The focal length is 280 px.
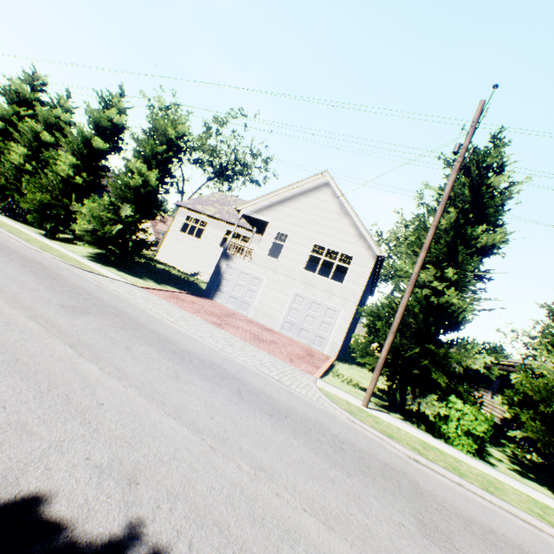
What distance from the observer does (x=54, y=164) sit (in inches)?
725

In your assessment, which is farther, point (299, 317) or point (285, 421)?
point (299, 317)

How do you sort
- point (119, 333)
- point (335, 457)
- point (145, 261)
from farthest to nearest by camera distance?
point (145, 261)
point (119, 333)
point (335, 457)

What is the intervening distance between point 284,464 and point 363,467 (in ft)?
6.22

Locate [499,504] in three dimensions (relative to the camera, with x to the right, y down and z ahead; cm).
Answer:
(479, 489, 596)

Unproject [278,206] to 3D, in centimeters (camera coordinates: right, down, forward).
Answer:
(9, -507, 1989)

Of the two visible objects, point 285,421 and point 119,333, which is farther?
point 119,333

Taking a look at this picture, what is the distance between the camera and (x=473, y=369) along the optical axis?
968cm

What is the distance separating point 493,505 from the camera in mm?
5922

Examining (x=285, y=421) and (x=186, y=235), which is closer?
(x=285, y=421)

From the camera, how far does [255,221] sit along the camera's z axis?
21109mm

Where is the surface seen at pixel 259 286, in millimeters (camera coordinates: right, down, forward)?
(-1217, 623, 19000)

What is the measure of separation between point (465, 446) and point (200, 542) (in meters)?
9.91

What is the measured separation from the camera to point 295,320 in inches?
699

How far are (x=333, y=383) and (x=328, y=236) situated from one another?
9922 millimetres

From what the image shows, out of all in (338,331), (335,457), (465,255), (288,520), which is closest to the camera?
(288,520)

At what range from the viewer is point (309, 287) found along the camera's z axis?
1794 cm

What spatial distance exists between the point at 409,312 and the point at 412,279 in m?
1.92

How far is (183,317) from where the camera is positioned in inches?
440

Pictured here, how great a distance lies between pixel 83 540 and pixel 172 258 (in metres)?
27.5

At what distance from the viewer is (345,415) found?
7.52 metres

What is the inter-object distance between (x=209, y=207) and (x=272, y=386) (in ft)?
82.2

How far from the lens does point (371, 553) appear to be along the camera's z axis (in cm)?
295
